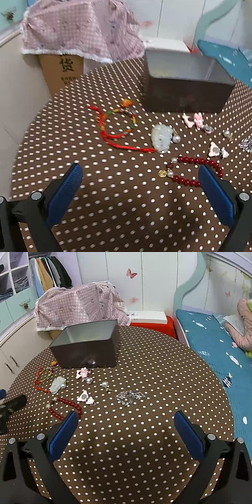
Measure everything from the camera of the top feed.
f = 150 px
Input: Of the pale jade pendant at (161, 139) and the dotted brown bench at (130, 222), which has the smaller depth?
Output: Depth-wise, of the pale jade pendant at (161, 139) and the dotted brown bench at (130, 222), the nearer is the dotted brown bench.
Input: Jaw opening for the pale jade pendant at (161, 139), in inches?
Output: Edge to edge, the pale jade pendant at (161, 139) spans 1.1 inches.
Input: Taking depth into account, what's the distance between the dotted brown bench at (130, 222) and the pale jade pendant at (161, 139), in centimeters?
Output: The distance of the dotted brown bench at (130, 222) from the pale jade pendant at (161, 139) is about 11.3 centimeters.
